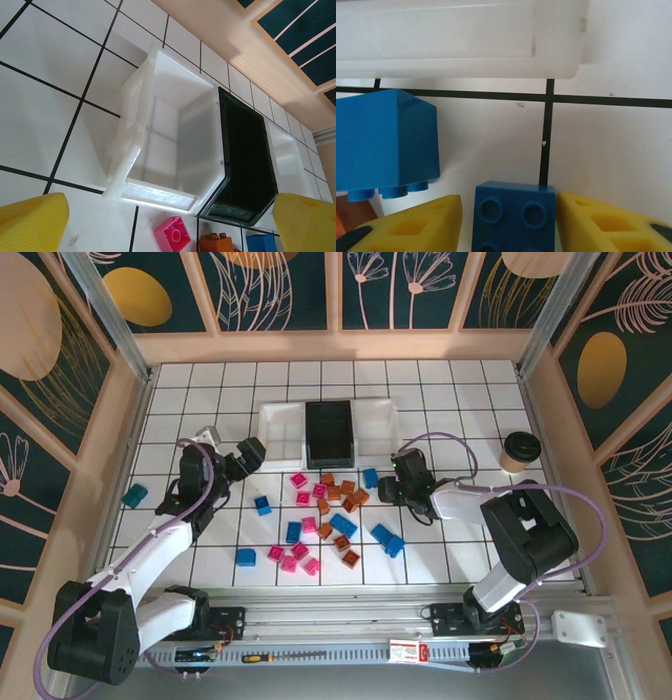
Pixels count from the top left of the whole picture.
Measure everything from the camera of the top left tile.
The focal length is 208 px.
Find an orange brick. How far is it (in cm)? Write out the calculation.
Location: (215, 243)
Edge pixels: (198, 242), (232, 242)
Span in the image = 232 - 198 = 34 px
Real span ~ 4.4 cm
Distance from the camera = focal length * real span / span in the image = 208 * 4.4 / 34 = 26.9 cm
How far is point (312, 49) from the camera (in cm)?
51.0
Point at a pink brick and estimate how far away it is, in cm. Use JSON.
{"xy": [175, 234], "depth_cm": 24.2}
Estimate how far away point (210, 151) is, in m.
0.261
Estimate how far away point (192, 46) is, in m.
0.467
